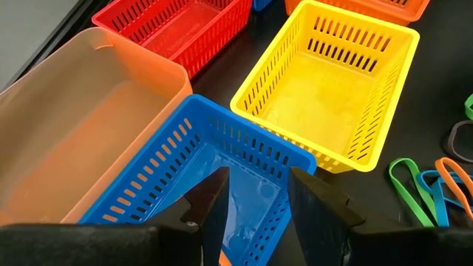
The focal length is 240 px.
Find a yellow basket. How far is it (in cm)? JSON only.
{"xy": [319, 91], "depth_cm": 25.3}
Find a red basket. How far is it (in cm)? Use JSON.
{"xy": [185, 29], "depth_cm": 30.8}
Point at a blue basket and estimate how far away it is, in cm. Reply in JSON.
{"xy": [205, 140], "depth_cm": 22.9}
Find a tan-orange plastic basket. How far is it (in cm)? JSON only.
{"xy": [86, 107], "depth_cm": 25.2}
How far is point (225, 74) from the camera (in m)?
0.28
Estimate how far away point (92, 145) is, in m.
0.24
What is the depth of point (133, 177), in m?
0.17
